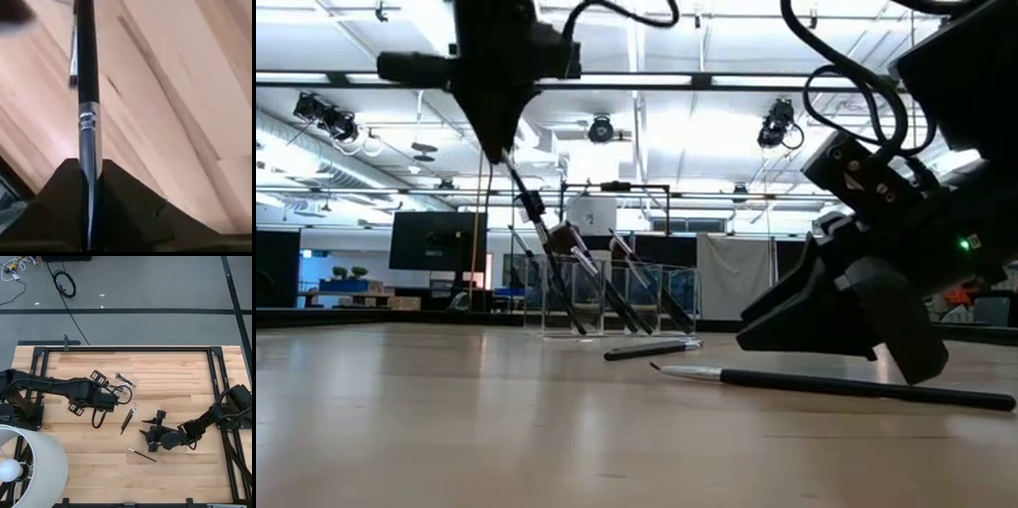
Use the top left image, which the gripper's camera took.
the silver ferrule near (x=86, y=152) depth estimate ... 9.4 cm
the spot at (x=64, y=42) ↔ the silver ferrule near (x=86, y=152) distance ... 21.3 cm
range the spot at (x=181, y=47) to the spot at (x=183, y=3) ... 3.2 cm
